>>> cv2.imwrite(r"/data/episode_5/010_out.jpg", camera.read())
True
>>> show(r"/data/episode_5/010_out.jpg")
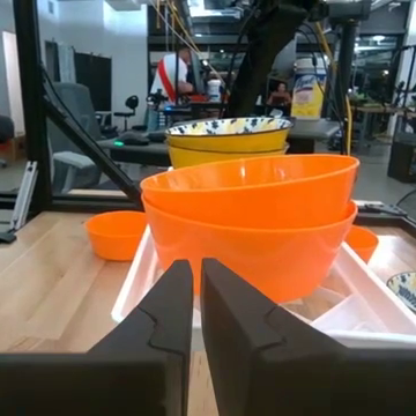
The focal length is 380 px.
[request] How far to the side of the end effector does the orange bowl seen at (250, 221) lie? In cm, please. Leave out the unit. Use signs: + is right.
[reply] 2.8
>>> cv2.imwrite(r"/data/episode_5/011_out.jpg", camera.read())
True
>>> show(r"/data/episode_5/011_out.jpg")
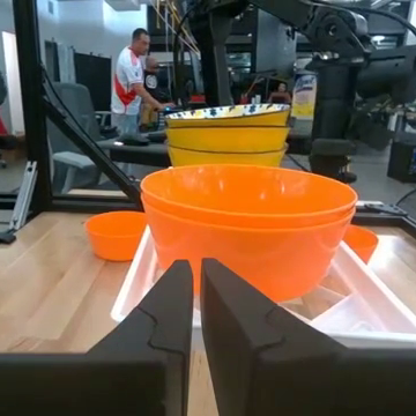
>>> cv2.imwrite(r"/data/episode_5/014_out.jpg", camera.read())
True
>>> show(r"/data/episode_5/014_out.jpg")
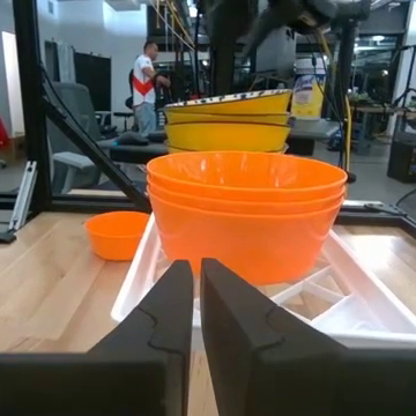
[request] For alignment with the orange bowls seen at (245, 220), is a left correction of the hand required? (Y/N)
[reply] N
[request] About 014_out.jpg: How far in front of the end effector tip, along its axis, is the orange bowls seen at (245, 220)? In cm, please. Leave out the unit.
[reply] 7.1
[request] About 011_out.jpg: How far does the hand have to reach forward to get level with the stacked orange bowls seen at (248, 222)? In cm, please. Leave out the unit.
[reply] 5.4
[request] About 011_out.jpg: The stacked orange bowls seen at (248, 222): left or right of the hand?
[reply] right
